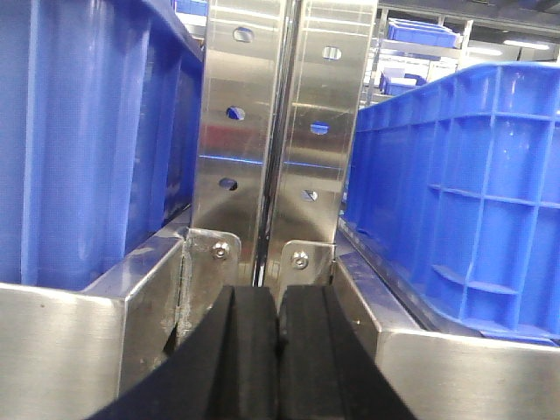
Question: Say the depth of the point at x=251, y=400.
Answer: 3.0 in

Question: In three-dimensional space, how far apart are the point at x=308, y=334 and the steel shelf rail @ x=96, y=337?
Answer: 5.6 in

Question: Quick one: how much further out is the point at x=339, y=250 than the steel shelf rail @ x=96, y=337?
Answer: 6.1 in

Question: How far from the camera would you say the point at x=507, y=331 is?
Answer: 10.7 in

